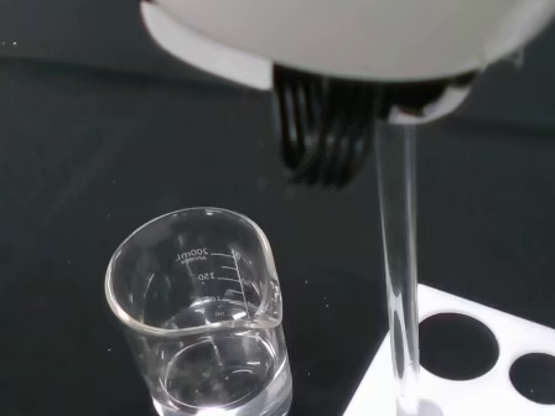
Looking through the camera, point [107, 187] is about 19.2 in away.
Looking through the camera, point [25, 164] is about 20.3 in away.
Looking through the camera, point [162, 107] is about 21.4 in away.
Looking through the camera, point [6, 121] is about 21.8 in away.
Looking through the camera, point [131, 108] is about 21.5 in away.
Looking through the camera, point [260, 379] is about 12.6 in away.
